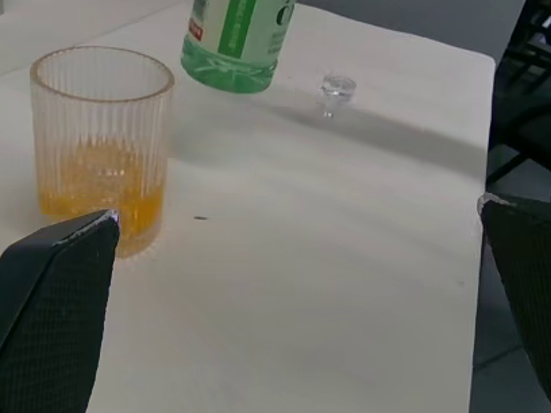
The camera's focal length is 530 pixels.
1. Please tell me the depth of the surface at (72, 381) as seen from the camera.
It's about 0.075 meters away.
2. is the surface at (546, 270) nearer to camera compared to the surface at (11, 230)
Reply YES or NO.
YES.
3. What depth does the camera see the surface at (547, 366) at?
That's 0.083 meters.
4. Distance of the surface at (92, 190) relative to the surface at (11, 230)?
Close to 0.066 meters.
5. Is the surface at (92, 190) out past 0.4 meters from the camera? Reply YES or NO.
NO.
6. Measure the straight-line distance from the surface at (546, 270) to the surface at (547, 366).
Estimated: 0.014 meters.
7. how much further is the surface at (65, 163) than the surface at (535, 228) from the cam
Depth difference is 0.164 meters.
